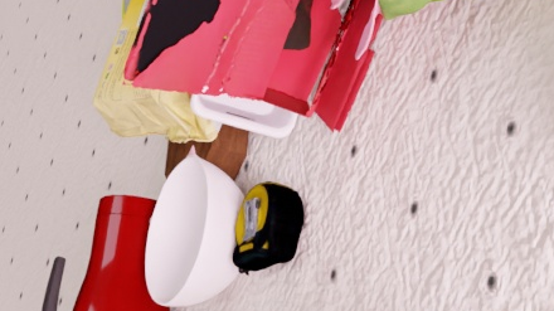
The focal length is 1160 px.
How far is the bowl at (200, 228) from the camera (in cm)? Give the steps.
Edges: (191, 150), (183, 307)
Actual span ≈ 12.2 cm
Apparent span = √((191 − 183)² + (307 − 150)²) = 157 px
Distance from the camera = focal length × actual span ÷ apparent span = 1160 × 12.2 ÷ 157 = 90.1 cm
